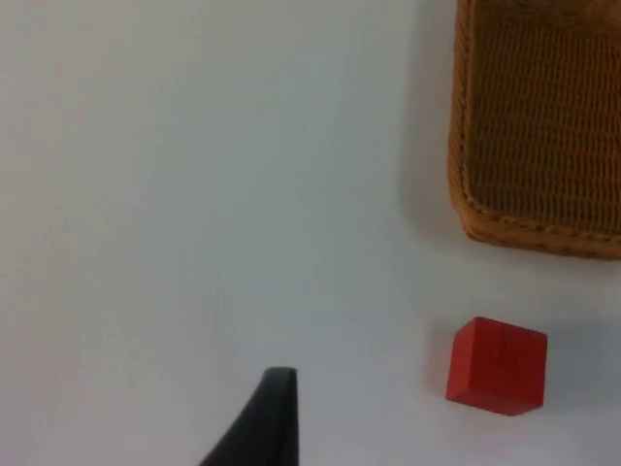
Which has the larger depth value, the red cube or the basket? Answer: The basket.
